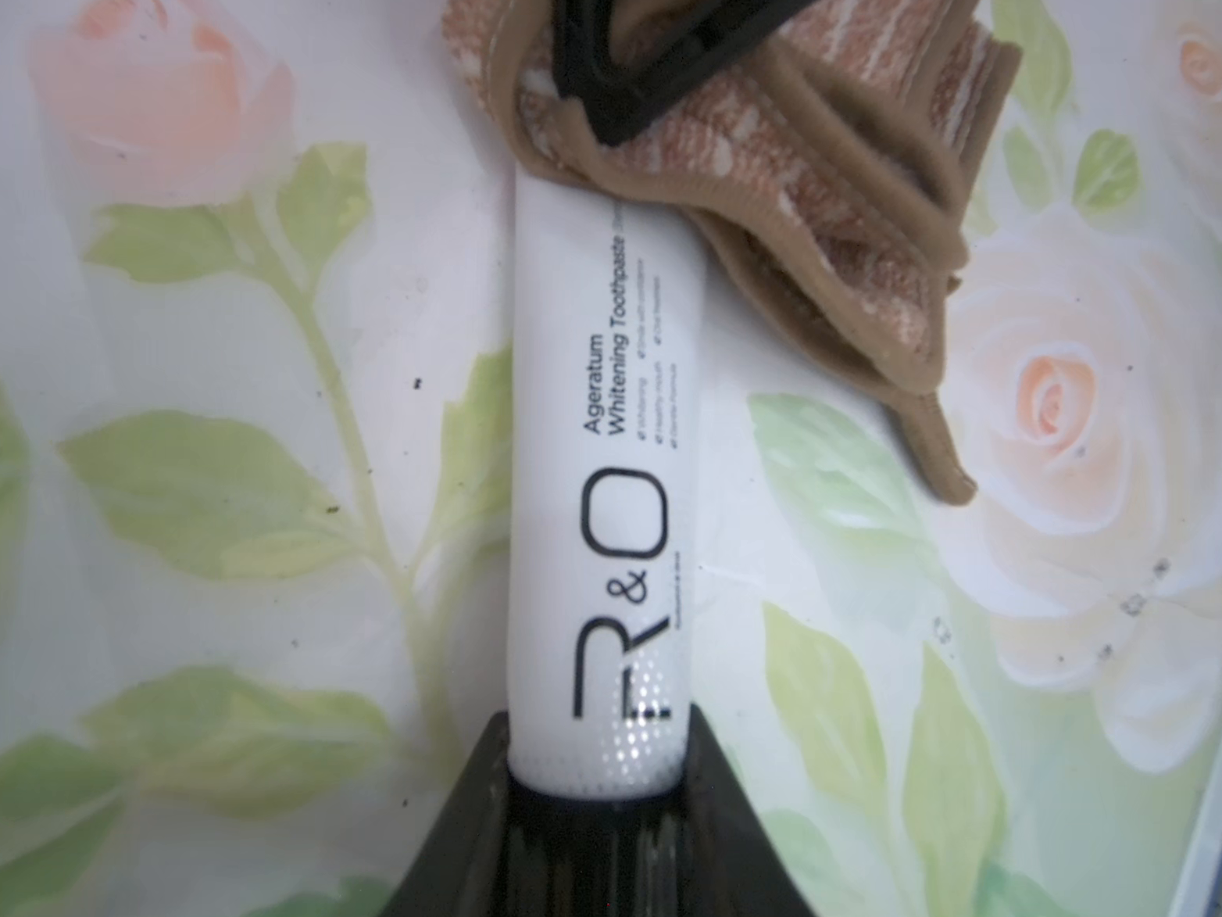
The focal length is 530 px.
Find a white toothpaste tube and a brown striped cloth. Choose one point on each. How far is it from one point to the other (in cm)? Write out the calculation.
White toothpaste tube: at (612, 261), depth ≈ 9.6 cm
Brown striped cloth: at (820, 151), depth ≈ 9.7 cm
Offset in the image plane ≈ 4.3 cm
Depth offset = 9.7 - 9.6 = 0.1 cm
Straight-line distance = √(offset in the image plane² + depth offset²) = √(4.3² + 0.1²) = 4.3 cm
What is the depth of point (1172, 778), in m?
0.127
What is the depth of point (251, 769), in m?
0.086
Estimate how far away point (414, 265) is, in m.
0.106
